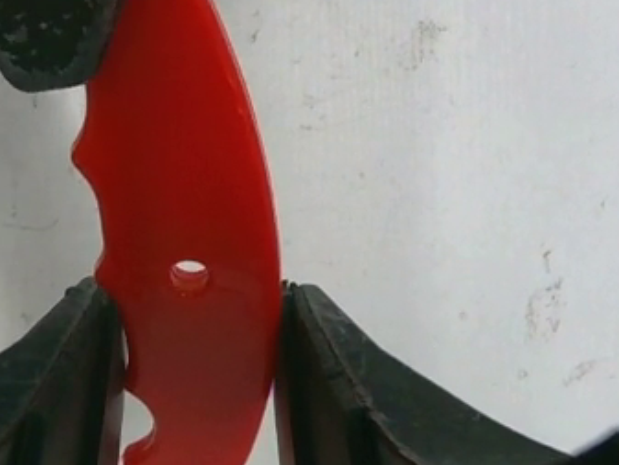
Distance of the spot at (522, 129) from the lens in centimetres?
32.4 cm
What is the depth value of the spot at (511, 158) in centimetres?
32.4 cm
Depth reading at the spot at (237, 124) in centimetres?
11.0 cm
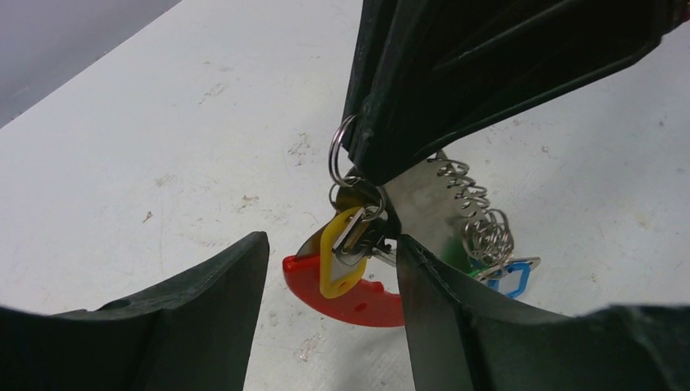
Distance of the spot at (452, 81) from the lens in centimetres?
8.9 cm
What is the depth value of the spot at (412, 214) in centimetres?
13.6 cm
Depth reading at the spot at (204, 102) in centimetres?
38.6 cm
